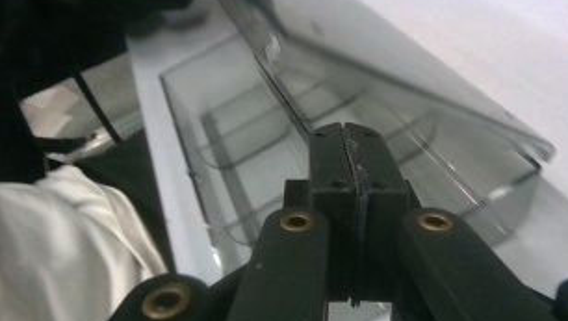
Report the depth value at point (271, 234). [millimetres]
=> 70 millimetres.
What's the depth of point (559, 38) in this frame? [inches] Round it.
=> 9 inches.
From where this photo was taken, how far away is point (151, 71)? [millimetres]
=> 351 millimetres.
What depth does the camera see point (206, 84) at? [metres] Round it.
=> 0.31 metres.
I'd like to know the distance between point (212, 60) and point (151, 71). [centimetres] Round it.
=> 6 centimetres.
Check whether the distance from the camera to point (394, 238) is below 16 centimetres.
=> Yes.
